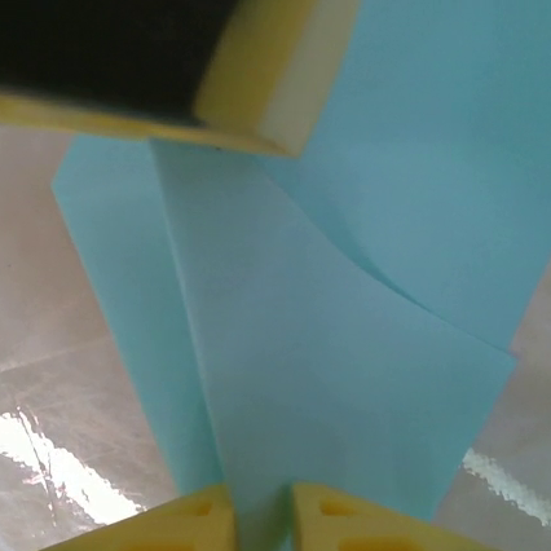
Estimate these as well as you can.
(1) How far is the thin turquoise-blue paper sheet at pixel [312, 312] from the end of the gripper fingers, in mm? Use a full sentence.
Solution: The Euclidean distance from the gripper fingertips to the thin turquoise-blue paper sheet at pixel [312, 312] is 37 mm.
